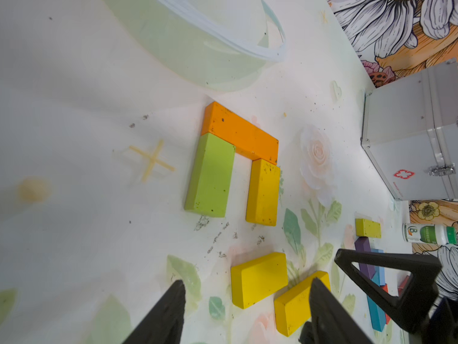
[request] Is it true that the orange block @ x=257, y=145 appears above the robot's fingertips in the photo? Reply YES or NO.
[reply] YES
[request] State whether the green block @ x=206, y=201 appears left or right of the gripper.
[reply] left
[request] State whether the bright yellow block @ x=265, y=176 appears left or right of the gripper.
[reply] right
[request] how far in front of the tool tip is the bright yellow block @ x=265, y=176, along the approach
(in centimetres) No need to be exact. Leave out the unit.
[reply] 12
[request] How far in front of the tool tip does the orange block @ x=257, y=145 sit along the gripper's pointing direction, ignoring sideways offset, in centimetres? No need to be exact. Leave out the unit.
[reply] 13
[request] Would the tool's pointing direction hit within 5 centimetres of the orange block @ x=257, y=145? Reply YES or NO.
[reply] YES
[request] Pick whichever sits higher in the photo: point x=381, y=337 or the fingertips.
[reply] the fingertips
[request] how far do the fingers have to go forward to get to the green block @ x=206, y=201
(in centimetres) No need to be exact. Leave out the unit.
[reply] 7
